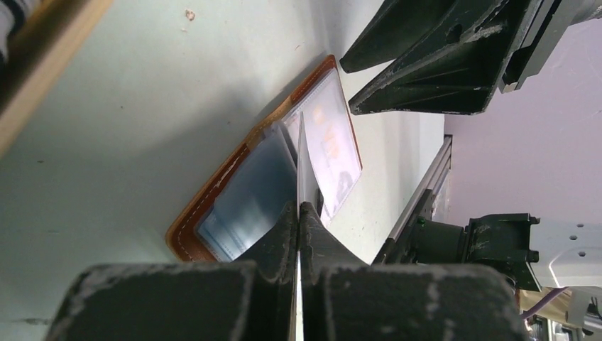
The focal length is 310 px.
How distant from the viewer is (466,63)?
0.555ft

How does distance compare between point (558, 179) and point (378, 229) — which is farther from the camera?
point (558, 179)

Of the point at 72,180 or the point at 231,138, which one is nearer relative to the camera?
the point at 72,180

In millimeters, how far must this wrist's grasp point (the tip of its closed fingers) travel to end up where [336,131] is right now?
78

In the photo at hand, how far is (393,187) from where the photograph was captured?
0.36 metres

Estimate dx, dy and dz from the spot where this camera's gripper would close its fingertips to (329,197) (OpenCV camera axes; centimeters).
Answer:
(2.0, 0.0, 6.2)

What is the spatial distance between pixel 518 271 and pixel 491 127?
14.28 inches

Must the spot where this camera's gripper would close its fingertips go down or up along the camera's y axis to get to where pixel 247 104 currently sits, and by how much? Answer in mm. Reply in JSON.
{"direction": "up", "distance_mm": 51}

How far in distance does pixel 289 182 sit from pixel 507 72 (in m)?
0.14

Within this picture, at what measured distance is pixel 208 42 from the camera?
0.422 feet

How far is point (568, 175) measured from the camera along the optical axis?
0.57m

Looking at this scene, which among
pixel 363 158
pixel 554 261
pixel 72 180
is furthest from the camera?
pixel 554 261

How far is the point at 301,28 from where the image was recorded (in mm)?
181

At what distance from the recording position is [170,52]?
0.379ft

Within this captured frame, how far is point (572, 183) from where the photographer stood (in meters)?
0.57

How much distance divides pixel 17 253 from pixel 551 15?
20.9cm

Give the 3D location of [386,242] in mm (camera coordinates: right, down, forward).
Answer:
(101, 85, 365)

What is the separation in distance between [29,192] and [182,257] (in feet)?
0.19

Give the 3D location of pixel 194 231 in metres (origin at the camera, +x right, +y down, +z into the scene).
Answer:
(-0.046, 0.025, 0.128)

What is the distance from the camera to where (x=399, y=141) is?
0.36m

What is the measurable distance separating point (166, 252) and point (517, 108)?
2.145 feet

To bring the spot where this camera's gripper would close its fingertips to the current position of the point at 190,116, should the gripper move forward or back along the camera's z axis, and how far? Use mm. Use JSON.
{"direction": "back", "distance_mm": 24}

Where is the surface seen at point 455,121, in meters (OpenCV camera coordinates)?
(0.321, -0.105, 0.637)

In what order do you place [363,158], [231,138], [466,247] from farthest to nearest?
[466,247]
[363,158]
[231,138]

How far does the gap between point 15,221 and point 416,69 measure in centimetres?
17.6

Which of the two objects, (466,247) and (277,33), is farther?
(466,247)

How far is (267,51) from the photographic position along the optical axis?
0.524 ft
